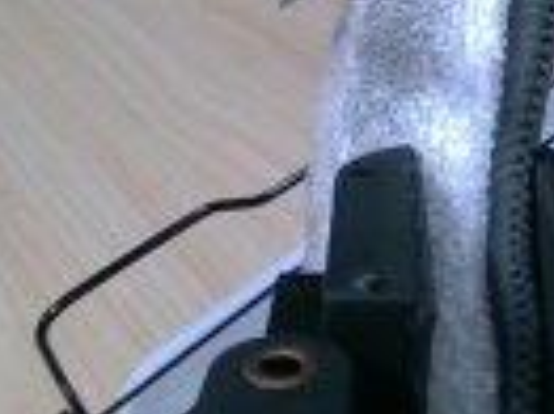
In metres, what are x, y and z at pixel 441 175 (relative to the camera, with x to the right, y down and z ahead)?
(0.019, -0.004, 0.106)

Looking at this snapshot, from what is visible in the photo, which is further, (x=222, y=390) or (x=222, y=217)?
(x=222, y=217)

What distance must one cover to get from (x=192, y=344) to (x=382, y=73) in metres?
0.146

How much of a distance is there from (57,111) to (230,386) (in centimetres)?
35.7

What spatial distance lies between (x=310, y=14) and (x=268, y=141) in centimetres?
8.1

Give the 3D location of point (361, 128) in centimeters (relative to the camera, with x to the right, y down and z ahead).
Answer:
(1.2, -1.1, 12.8)

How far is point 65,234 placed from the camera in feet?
1.162

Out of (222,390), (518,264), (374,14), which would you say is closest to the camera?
(222,390)

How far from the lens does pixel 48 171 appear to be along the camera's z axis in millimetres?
383

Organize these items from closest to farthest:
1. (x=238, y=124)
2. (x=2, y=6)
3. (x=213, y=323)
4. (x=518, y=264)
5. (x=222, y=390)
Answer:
(x=222, y=390), (x=518, y=264), (x=213, y=323), (x=238, y=124), (x=2, y=6)

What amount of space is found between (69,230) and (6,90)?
0.362 ft

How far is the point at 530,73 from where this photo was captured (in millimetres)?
105

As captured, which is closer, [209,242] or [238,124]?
[209,242]

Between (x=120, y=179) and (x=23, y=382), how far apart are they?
9.0cm

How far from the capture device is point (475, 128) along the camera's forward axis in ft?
0.347

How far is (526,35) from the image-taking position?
4.20 inches

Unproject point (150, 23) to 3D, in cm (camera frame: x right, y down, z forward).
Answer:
(-5.9, -8.8, 44.1)

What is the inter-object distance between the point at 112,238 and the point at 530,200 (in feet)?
0.858

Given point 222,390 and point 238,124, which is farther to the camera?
point 238,124

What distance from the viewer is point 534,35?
0.107 metres

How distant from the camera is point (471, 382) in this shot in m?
0.090

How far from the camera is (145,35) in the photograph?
43.4 cm

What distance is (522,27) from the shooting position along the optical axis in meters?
0.107
